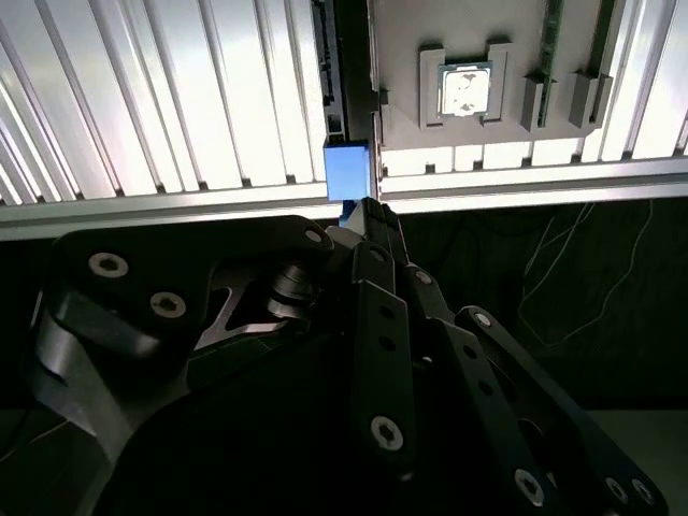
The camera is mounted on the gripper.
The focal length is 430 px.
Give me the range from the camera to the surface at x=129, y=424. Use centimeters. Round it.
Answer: roughly 6 centimeters
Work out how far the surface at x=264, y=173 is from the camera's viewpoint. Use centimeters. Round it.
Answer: roughly 37 centimeters
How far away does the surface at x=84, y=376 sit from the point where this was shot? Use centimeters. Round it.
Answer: roughly 7 centimeters
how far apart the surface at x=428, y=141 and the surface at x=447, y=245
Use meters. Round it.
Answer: roughly 1.03 meters
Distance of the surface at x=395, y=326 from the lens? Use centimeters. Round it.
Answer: roughly 9 centimeters
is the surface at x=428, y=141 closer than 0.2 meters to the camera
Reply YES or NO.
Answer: NO
